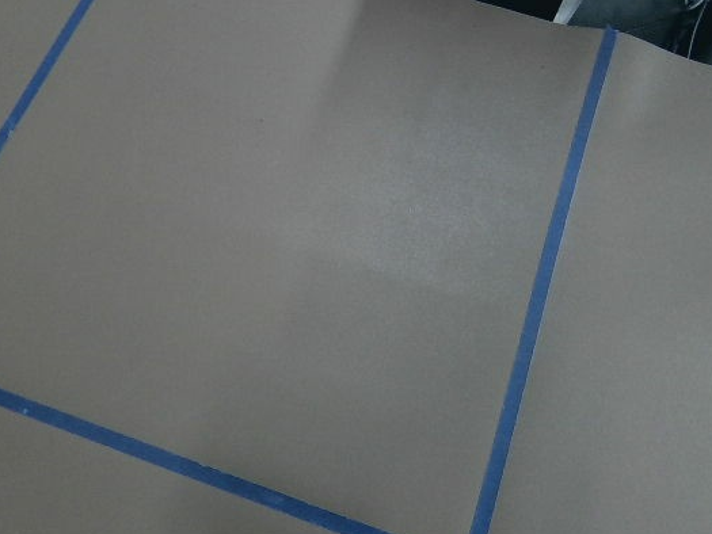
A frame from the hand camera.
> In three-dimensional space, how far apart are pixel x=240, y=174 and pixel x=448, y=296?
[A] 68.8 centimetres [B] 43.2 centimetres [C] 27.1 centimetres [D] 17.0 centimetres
D
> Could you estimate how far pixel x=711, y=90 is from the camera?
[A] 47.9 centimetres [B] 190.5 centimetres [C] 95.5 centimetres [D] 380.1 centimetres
A
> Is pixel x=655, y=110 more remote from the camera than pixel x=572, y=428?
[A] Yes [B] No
A
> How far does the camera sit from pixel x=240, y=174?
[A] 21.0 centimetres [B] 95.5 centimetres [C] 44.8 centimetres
C
